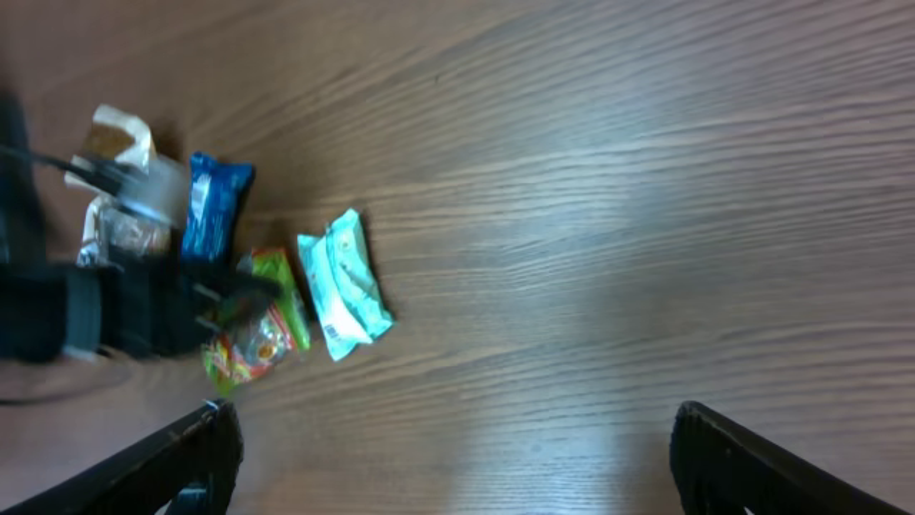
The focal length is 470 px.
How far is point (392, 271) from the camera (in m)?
0.449
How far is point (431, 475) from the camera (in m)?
0.452
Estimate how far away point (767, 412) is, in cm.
35.6
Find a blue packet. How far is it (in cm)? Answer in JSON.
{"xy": [353, 316], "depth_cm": 42.3}
